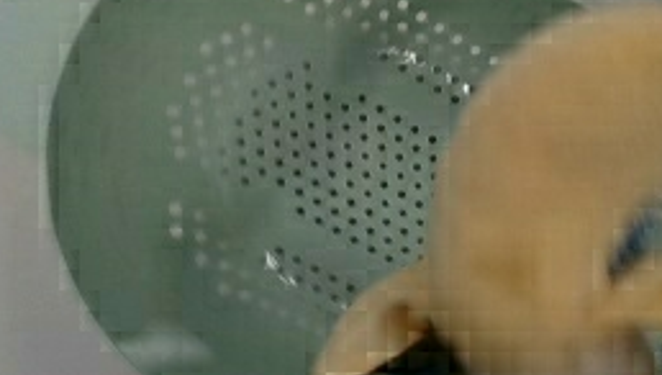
Estimate the camera's range to point <255, 206>. Answer in cm. A rough figure will do. 34 cm
From the camera, how far is point <6, 345> in cm? A rough figure will do. 37 cm
Determine whether point <311, 75> is located at a distance greater than 23 cm from the camera. Yes
